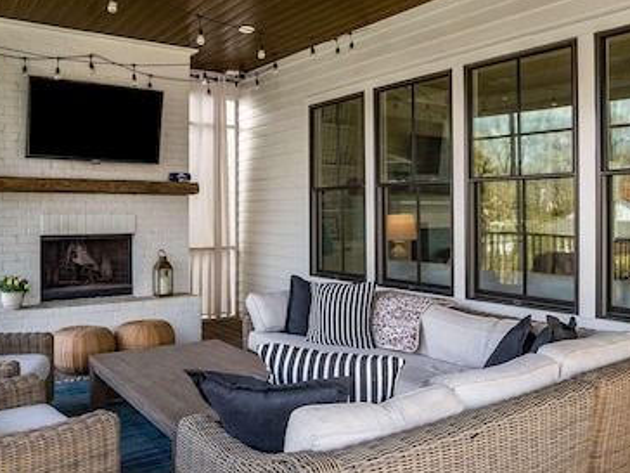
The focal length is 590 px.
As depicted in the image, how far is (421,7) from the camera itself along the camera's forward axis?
5317mm

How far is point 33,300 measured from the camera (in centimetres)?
606

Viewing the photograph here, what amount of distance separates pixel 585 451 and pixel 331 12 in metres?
4.32

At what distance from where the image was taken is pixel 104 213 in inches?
254

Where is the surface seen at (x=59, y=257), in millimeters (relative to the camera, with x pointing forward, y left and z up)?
(6297, 2715, -215)

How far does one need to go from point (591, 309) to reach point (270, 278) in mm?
4193

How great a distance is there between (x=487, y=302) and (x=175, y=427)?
292 centimetres

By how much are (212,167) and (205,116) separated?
672mm

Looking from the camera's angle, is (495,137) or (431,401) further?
(495,137)

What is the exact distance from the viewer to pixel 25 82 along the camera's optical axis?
598 cm

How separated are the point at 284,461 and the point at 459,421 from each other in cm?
70

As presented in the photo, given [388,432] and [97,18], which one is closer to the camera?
[388,432]

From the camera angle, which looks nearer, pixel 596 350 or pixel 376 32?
pixel 596 350

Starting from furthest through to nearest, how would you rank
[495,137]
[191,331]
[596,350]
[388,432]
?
[191,331] → [495,137] → [596,350] → [388,432]

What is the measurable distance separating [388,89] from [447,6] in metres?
0.99

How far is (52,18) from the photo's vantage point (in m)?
5.72

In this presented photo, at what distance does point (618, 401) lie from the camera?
8.88 feet

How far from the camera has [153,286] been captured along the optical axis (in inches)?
264

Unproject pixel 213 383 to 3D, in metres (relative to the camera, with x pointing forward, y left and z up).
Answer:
(2.26, 0.38, -0.55)

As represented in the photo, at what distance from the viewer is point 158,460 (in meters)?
3.57

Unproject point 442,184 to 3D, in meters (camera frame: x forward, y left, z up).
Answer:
(5.31, -1.14, 0.47)

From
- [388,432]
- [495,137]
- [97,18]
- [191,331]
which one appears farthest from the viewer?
[191,331]

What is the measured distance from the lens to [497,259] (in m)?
4.86
